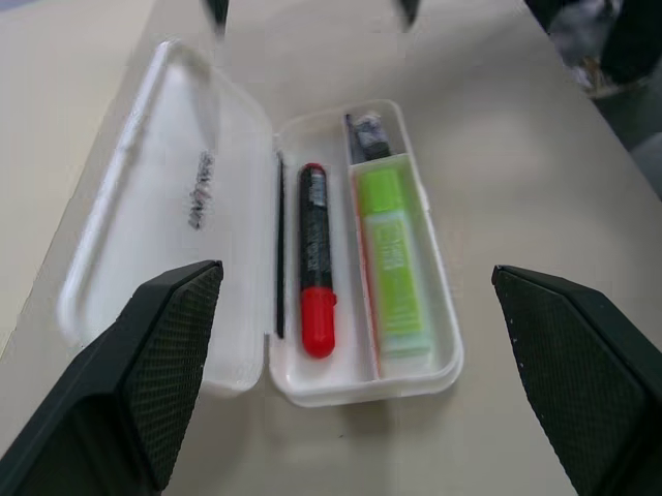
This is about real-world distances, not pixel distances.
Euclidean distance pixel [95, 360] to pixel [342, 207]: 19.5cm
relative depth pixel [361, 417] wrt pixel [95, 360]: 12.4cm
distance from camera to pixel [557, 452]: 7.5cm
